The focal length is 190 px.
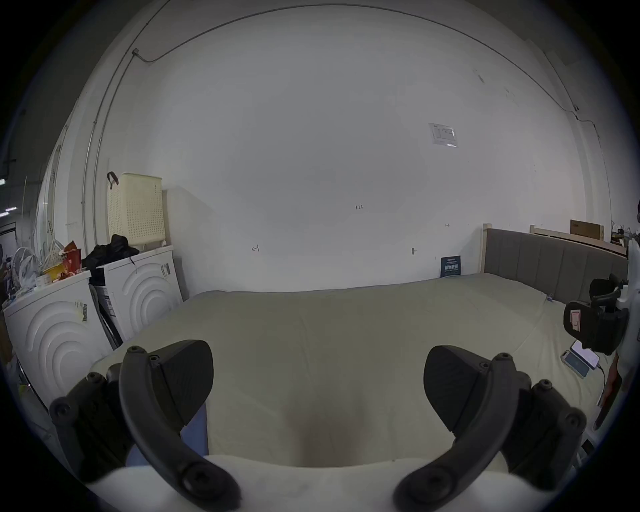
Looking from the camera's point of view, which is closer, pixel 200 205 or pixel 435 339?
pixel 435 339

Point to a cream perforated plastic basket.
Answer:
(137, 203)

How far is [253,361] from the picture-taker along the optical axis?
1.623 ft

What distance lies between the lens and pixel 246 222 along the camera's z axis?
109.4 cm

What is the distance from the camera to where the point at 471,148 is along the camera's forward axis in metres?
0.946

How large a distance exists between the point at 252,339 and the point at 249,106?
4.466 ft

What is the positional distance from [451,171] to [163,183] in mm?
2079

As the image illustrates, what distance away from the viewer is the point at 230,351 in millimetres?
538

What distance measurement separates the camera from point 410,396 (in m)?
0.321

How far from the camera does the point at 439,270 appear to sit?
1115mm

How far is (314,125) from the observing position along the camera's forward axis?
3.194ft

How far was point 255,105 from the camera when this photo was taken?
94.3 centimetres

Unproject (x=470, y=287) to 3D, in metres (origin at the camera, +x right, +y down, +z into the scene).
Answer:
(0.831, 0.170, 0.828)

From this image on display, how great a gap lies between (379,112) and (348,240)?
86.6 centimetres

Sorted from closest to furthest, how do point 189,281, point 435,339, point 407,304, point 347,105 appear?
1. point 435,339
2. point 407,304
3. point 347,105
4. point 189,281

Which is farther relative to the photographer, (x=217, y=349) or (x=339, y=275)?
(x=339, y=275)

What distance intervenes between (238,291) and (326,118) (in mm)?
1227

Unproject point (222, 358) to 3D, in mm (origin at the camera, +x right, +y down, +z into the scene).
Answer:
(-314, 325, 498)
